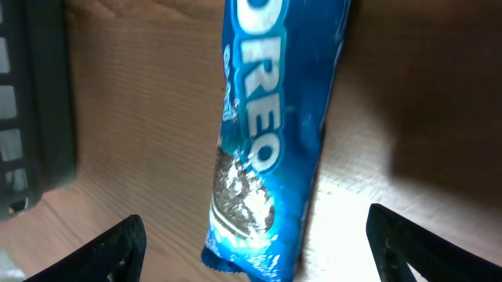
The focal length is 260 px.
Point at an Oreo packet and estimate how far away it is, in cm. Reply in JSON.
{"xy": [283, 40], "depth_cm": 9.3}
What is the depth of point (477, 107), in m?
0.090
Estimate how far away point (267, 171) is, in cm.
11.1
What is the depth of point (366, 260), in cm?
12.2
